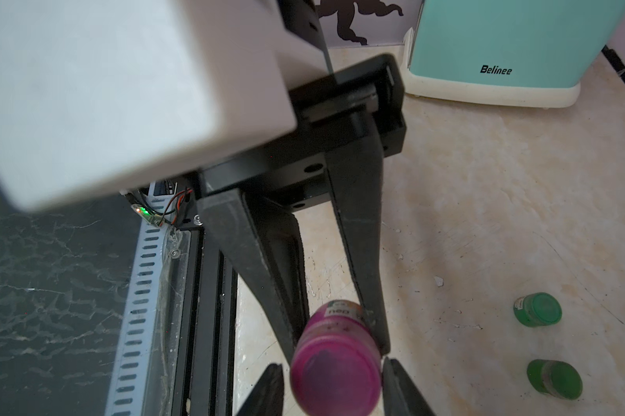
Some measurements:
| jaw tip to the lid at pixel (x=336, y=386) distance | 0.3 centimetres |
